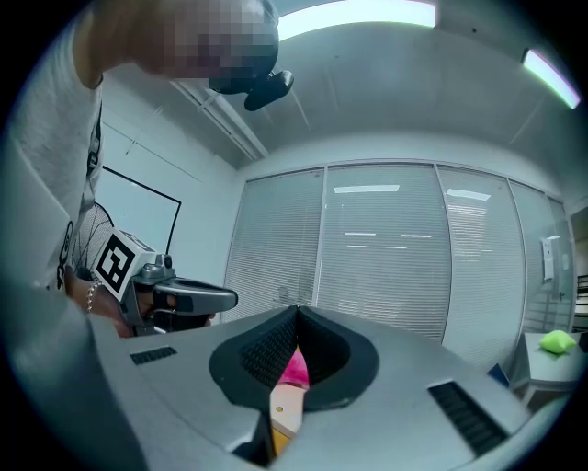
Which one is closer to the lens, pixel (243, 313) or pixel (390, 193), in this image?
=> pixel (390, 193)
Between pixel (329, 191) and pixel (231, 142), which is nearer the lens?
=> pixel (329, 191)
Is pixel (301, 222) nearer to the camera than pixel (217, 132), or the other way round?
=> pixel (301, 222)
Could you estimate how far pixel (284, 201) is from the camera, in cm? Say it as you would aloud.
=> one hundred fifty-nine centimetres
